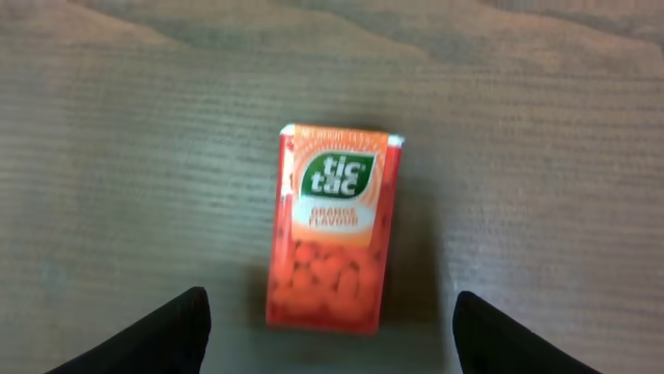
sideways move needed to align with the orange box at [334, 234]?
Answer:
right by 2mm
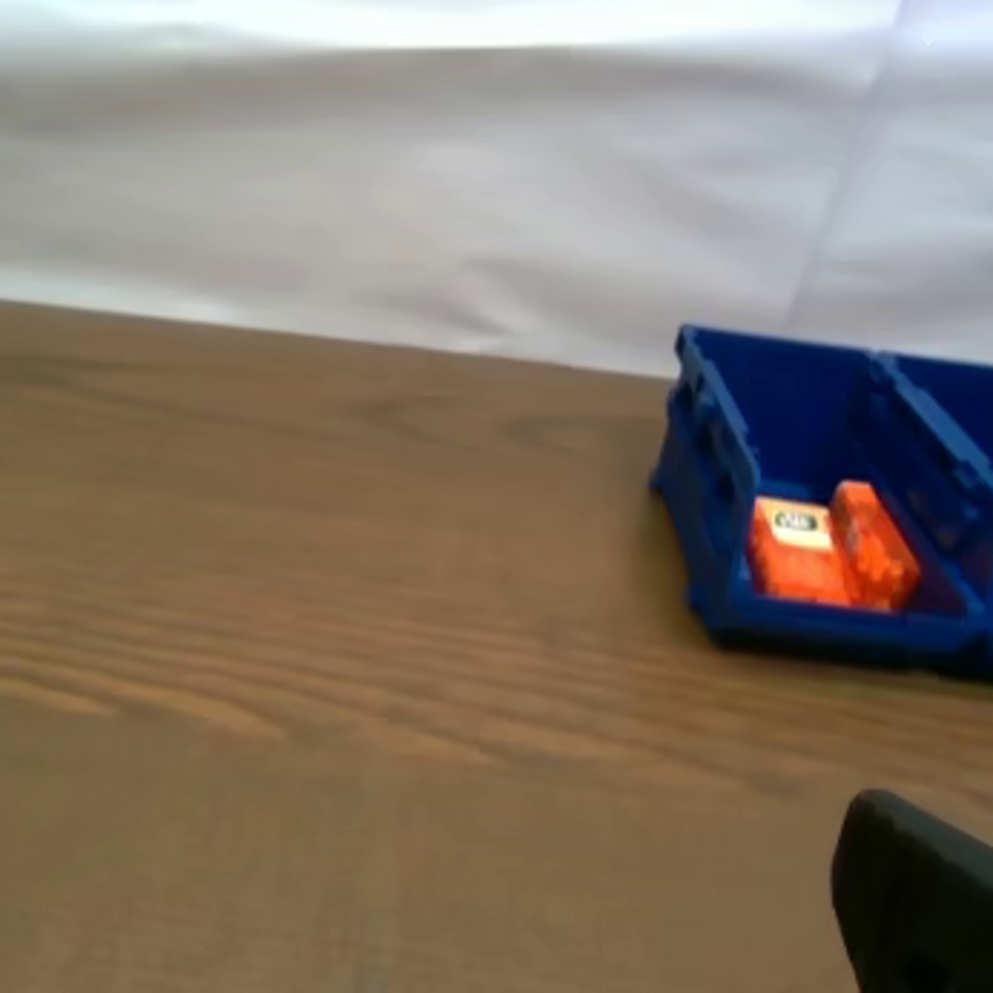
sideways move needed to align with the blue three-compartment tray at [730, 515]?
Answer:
right by 128mm
